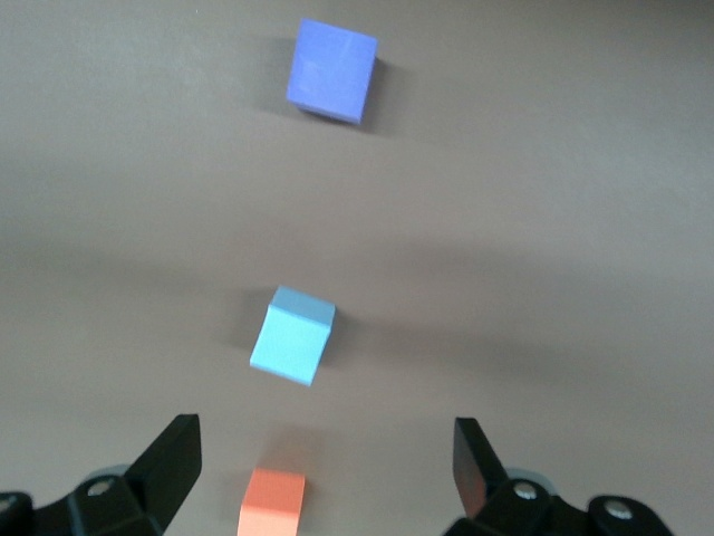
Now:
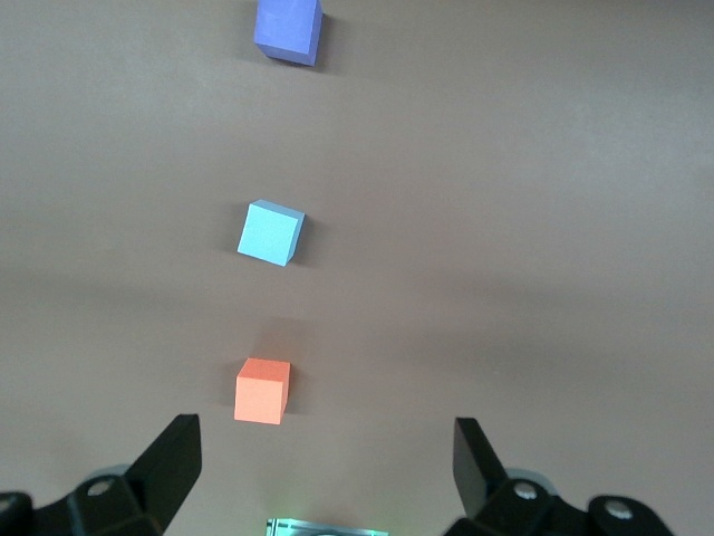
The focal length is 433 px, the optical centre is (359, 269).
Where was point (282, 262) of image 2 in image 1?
[306, 377]
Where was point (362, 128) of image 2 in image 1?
[415, 206]
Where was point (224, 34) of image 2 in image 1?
[244, 77]
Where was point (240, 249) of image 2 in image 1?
[254, 359]
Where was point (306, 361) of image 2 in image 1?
[325, 476]
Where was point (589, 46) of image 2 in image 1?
out of view
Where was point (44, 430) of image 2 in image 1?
out of view
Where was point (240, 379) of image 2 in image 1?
[244, 510]
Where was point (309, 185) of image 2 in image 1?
[343, 272]
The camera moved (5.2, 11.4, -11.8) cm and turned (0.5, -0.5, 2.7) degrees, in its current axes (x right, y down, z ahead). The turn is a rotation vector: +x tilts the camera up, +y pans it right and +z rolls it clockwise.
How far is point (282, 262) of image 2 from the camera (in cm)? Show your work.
Same point in image 1: (306, 377)
Lens distortion: small
Corrected for the turn = (306, 377) rotated by (-0.5, 0.5, -2.7) degrees = (315, 383)
Parallax in y = 383 - 262 = 121 px
Pixels from centre = 383 - 269 = 114 px
Depth = (focal length · move down - pixels from centre · move ahead) / parallax = (433 · 11.4 - 114 · (-11.8)) / 121 = (4936.2 - (-1345.2)) / 121 = 6281.4 / 121 = 51.9 cm
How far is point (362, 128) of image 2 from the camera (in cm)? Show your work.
Same point in image 1: (415, 206)
Lens distortion: small
Corrected for the turn = (415, 206) rotated by (-0.5, 0.5, -2.7) degrees = (416, 207)
Parallax in y = 207 - 128 = 79 px
Pixels from centre = 207 - 269 = -62 px
Depth = (focal length · move down - pixels from centre · move ahead) / parallax = (433 · 11.4 - (-62) · (-11.8)) / 79 = (4936.2 - 731.6) / 79 = 4204.6 / 79 = 53.2 cm
